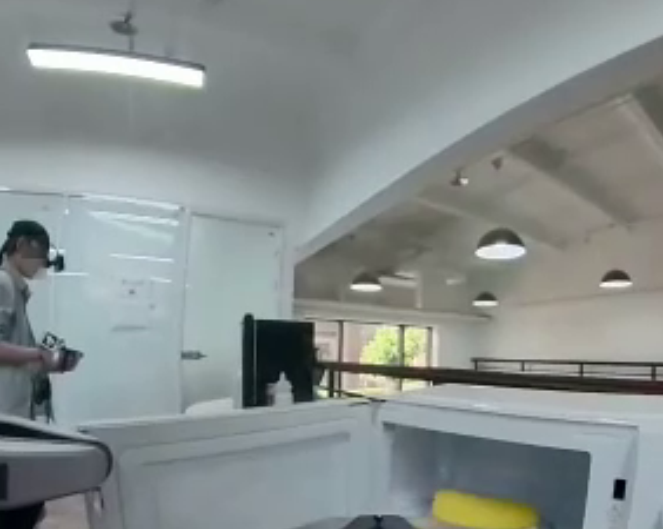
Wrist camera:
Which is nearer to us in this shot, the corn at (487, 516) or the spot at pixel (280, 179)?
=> I'd say the corn at (487, 516).
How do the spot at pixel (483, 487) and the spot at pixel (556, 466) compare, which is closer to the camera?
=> That would be the spot at pixel (556, 466).
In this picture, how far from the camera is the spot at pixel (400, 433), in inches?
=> Depth: 19.1 inches.
